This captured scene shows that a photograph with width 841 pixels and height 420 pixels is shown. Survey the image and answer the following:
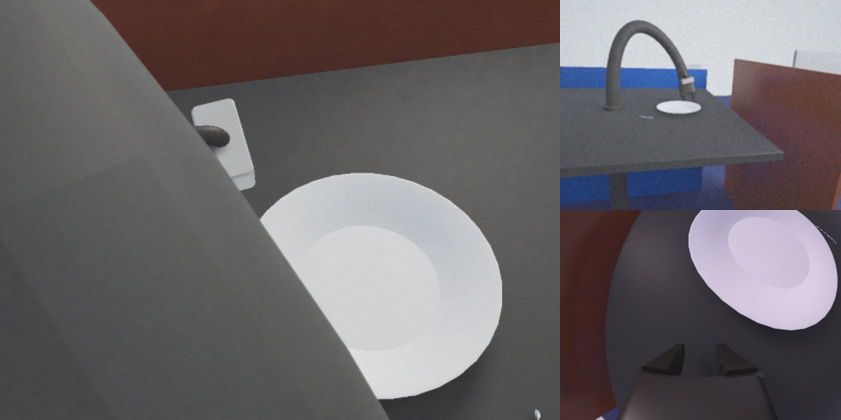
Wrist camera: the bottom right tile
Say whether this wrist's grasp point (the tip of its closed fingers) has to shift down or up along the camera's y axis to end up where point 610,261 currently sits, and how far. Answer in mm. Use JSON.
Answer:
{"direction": "up", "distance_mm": 254}

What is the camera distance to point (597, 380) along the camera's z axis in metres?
0.269

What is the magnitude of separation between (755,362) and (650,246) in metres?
0.229

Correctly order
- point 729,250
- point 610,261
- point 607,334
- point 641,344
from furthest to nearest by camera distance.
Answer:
point 610,261 → point 607,334 → point 641,344 → point 729,250

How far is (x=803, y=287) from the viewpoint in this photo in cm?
9.3

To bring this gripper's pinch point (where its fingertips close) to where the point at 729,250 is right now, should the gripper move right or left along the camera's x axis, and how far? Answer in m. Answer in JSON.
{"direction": "right", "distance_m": 0.035}

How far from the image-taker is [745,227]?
0.374ft

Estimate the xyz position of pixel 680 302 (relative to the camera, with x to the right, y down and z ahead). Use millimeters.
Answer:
(-23, -14, 133)

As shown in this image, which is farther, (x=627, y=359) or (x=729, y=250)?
(x=627, y=359)

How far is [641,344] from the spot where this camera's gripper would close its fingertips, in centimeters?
9.1

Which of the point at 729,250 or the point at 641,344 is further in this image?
the point at 641,344

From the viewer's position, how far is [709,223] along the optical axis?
11.4 cm

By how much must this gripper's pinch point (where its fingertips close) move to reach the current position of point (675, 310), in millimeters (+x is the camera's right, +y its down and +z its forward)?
(-30, -41, 23)

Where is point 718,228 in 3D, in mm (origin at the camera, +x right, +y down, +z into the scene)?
(24, -115, 117)

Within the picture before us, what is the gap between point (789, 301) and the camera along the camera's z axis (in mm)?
95

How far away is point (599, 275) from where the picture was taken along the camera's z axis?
0.935 ft

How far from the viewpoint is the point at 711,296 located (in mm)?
125

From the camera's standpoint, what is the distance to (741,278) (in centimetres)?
11.0

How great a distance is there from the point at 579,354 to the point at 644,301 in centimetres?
39.4

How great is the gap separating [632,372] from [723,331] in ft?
0.527

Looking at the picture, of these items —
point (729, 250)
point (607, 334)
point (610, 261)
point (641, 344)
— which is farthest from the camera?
point (610, 261)

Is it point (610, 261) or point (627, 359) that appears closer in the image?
point (627, 359)

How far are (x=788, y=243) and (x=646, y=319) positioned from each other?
0.748 ft

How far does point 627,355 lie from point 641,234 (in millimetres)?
229

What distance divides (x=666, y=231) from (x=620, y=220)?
0.427 m

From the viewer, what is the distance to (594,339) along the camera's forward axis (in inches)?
11.32

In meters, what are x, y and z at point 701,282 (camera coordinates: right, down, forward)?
(0.001, -0.038, 0.128)
